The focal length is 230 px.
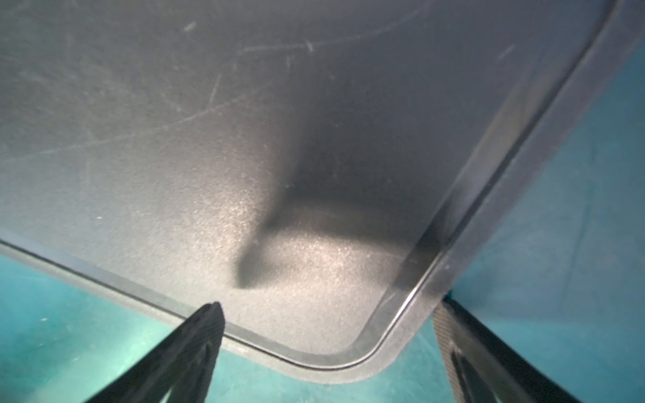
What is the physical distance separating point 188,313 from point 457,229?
0.130 m

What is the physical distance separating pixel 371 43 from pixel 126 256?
0.134 metres

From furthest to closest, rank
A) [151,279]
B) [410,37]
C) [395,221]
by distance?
[151,279] → [395,221] → [410,37]

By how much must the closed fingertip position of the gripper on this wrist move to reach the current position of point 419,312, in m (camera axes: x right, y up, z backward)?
(0.041, 0.005, 0.000)

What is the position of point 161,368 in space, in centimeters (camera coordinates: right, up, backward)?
(-4.7, -4.7, -6.6)

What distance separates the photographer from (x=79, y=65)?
75 mm

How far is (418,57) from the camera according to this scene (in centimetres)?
6.3

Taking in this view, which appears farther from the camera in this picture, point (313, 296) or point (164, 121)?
point (313, 296)

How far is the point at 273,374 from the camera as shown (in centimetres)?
12.5

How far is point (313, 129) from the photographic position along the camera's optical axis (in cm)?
7.4

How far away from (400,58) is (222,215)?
81 millimetres

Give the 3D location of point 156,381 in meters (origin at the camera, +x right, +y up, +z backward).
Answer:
(-0.047, -0.049, -0.064)

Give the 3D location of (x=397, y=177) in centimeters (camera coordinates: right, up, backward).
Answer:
(2.6, 0.6, -7.7)

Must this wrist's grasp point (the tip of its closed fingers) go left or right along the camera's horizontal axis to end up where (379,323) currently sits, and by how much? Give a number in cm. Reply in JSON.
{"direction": "right", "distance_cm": 2.5}

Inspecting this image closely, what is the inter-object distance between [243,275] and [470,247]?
93 mm

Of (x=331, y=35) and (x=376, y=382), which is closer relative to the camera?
(x=331, y=35)

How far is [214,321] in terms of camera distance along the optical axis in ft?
0.308

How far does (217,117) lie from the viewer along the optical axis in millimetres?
76

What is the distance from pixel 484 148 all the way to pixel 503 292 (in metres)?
0.055

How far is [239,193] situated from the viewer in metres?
0.087

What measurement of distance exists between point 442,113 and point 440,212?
1.23 inches

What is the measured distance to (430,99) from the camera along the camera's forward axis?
0.067 m

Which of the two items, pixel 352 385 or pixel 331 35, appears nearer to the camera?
pixel 331 35

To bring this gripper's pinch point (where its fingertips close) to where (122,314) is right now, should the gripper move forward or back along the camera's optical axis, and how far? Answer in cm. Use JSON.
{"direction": "forward", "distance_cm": 3.0}

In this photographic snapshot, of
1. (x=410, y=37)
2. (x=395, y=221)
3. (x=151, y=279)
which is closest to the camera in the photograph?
(x=410, y=37)

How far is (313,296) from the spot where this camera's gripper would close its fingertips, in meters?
0.012

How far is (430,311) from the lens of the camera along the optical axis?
0.094 meters
